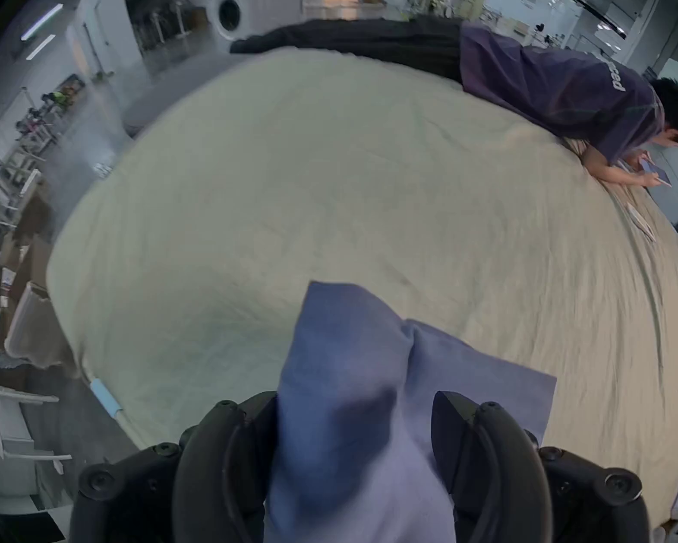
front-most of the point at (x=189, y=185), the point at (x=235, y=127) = The point at (x=189, y=185)
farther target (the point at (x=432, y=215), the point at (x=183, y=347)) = The point at (x=432, y=215)
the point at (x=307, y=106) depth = 37.3 cm
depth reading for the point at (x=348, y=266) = 24.6 cm
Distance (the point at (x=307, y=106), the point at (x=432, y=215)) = 30.1 cm
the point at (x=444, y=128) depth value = 35.2 cm
